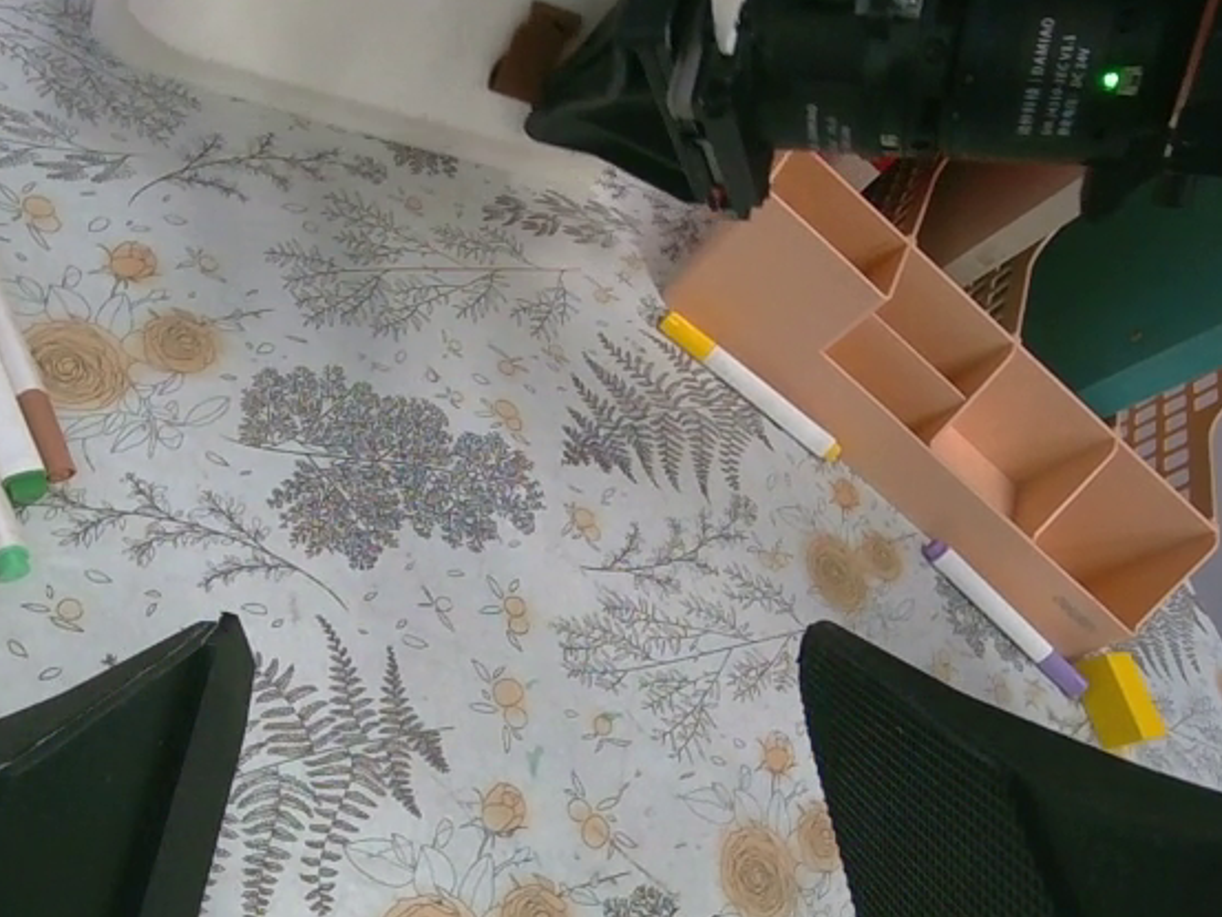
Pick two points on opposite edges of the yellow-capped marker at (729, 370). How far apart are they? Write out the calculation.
Real span ≈ 12.3 cm
Edges: (665, 319), (838, 456)
Span in the image = √((838 − 665)² + (456 − 319)²) = 221 px
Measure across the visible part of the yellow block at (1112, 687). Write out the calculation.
Real span ≈ 4.9 cm
Edges: (1098, 655), (1135, 740)
Span in the image = √((1135 − 1098)² + (740 − 655)²) = 93 px
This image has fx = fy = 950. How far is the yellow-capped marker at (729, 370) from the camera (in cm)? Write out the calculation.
Depth = focal length × real span / span in the image = 950 × 12.3 / 221 = 52.9 cm
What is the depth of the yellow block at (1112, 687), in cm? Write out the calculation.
Depth = focal length × real span / span in the image = 950 × 4.9 / 93 = 50.1 cm
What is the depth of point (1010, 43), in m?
0.25
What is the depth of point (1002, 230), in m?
0.50
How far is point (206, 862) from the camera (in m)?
0.13
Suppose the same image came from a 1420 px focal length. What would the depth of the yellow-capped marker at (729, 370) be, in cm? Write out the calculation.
Depth = focal length × real span / span in the image = 1420 × 12.3 / 221 = 79.0 cm
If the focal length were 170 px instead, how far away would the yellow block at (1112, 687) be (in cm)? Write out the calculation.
Depth = focal length × real span / span in the image = 170 × 4.9 / 93 = 9.0 cm
